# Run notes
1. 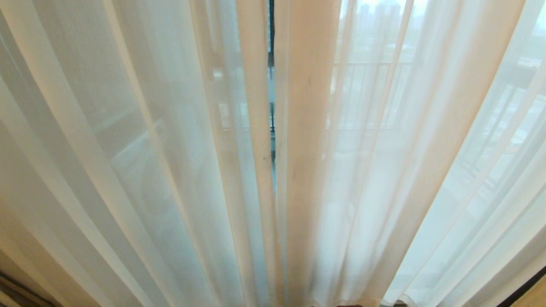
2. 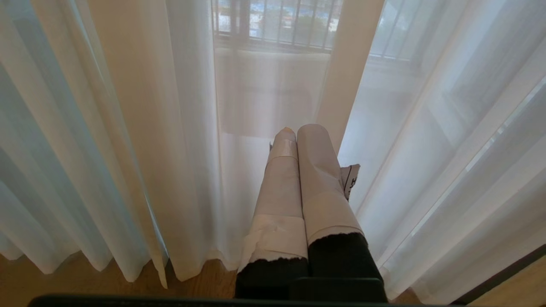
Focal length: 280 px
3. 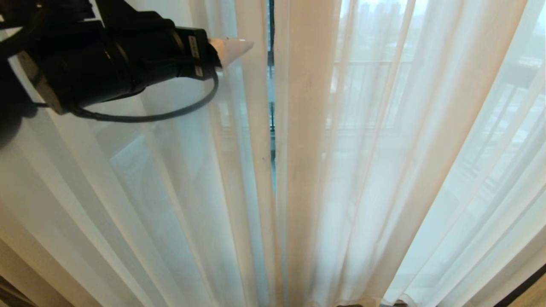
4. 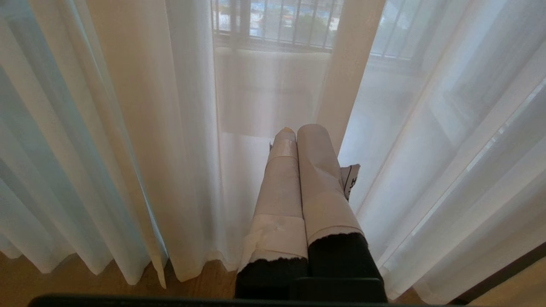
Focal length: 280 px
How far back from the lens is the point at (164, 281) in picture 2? ~99 cm
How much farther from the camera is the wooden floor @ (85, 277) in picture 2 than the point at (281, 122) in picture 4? 40 cm
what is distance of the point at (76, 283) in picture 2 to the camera ~100 cm
